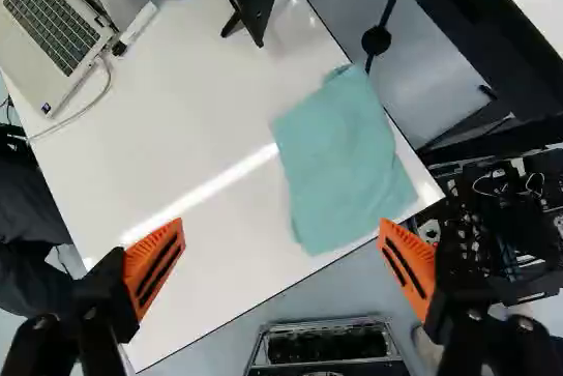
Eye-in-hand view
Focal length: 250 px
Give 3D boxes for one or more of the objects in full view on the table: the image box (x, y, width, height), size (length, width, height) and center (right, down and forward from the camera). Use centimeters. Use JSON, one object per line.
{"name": "teal cloth", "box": [272, 66, 144, 188], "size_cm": [24.4, 18.2, 3.3], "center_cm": [8.1, -4.2, 37.6]}

